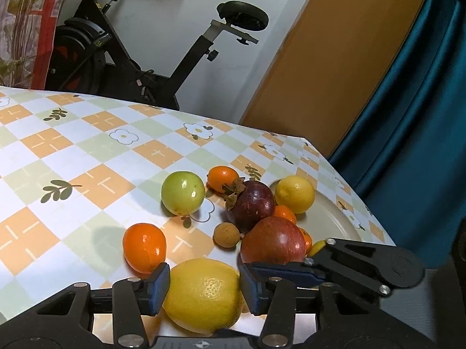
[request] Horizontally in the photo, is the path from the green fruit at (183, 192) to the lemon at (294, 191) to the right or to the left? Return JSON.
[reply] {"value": "right"}
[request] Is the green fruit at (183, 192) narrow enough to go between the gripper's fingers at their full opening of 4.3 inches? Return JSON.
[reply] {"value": true}
